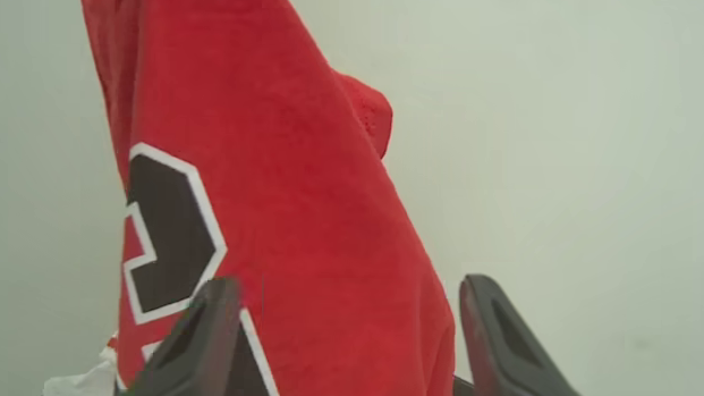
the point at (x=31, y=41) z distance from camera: 652 millimeters
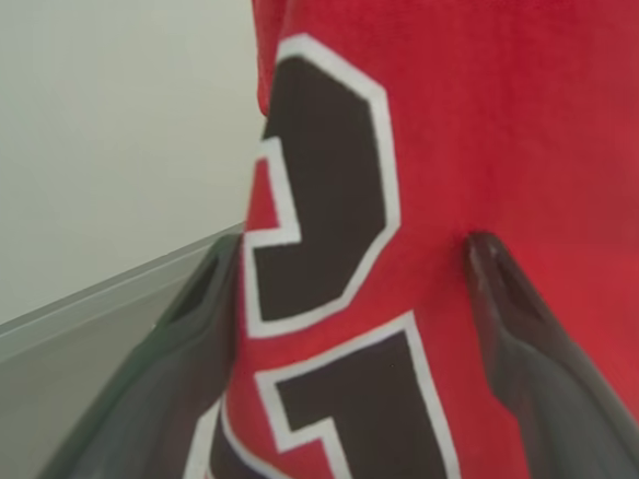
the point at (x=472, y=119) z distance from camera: 103 millimeters
